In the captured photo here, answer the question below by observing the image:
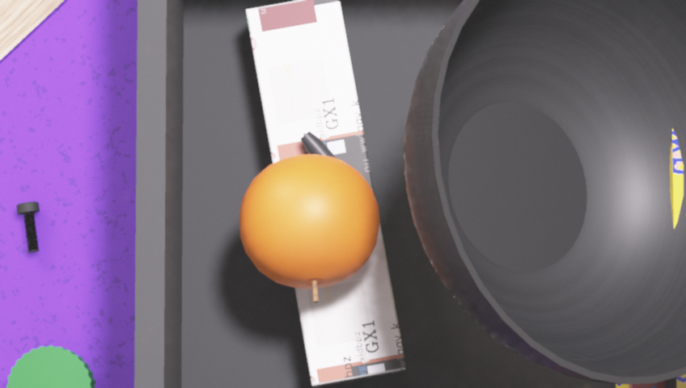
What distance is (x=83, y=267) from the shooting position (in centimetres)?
117.7

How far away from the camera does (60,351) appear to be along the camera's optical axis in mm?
1149

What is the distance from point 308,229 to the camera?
107.0 centimetres

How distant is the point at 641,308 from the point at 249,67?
0.247m

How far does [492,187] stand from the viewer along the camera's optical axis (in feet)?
3.490

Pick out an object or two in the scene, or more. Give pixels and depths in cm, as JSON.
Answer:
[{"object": "bolt", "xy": [30, 223], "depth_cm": 117.1}]

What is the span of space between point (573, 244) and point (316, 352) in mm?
139

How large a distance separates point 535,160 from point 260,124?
0.549 feet

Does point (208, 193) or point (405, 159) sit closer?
point (405, 159)

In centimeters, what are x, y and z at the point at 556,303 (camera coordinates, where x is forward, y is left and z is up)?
(106.6, -9.8, -5.0)

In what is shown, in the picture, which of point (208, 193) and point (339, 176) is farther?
point (208, 193)

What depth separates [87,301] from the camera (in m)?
1.175

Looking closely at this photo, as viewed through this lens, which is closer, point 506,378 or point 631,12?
point 631,12

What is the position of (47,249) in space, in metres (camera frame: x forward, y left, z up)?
(1.178, 0.150, -0.028)

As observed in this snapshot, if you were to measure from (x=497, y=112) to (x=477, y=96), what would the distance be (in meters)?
0.014

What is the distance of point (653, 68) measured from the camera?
1.088 metres

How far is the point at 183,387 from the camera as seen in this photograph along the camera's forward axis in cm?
116.7

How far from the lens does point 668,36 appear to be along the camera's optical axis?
3.536 feet
